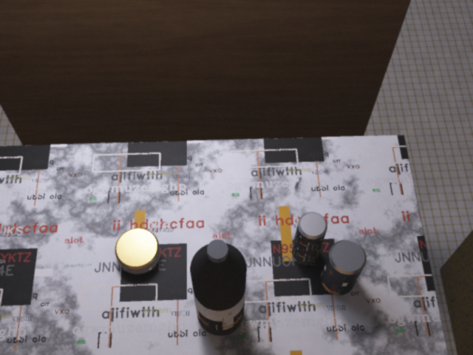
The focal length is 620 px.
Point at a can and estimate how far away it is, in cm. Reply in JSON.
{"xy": [137, 251], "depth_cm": 118.2}
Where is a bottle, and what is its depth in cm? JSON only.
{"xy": [219, 287], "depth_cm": 92.7}
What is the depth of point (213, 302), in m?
0.966
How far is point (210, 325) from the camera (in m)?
1.088
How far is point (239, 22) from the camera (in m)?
1.355
